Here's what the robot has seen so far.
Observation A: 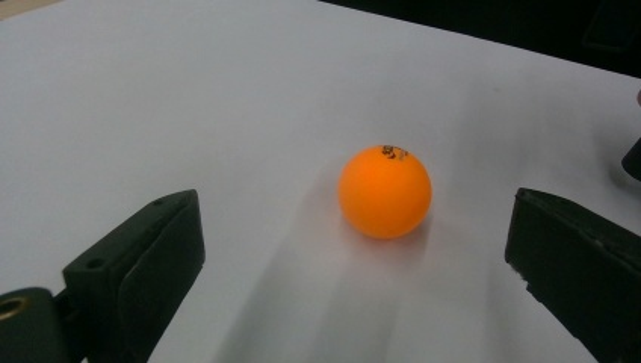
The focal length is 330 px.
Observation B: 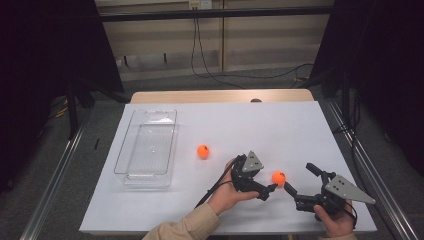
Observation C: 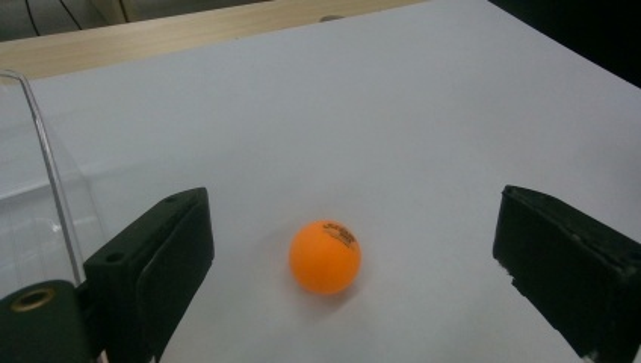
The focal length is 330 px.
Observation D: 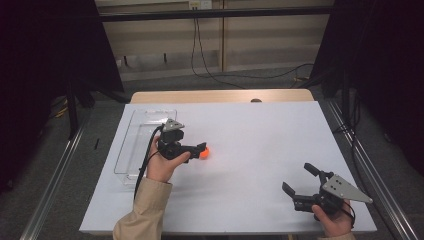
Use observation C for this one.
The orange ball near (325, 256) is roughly 38 mm across.
